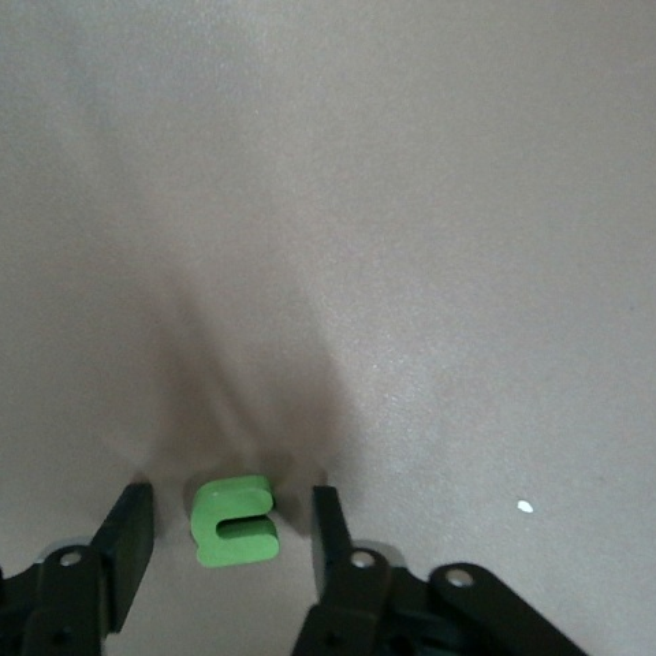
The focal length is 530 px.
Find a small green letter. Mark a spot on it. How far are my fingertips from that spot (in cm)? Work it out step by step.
Where the fingertips would meet: pixel (230, 534), depth: about 16.4 cm
Small green letter: pixel (234, 532), depth: about 15.0 cm
Forward = object depth - fingertip depth = 15.0 - 16.4 = -1.4 cm
Right of the fingertips: about 0.2 cm
Down from the fingertips: about -0.6 cm
Straight-line distance = sqrt(forward^2 + right^2 + down^2) = sqrt((-1.4)^2 + 0.2^2 + (-0.6)^2) = 1.5 cm
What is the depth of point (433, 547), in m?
0.161
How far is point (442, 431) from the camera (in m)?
0.153
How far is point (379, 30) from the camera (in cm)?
13.0
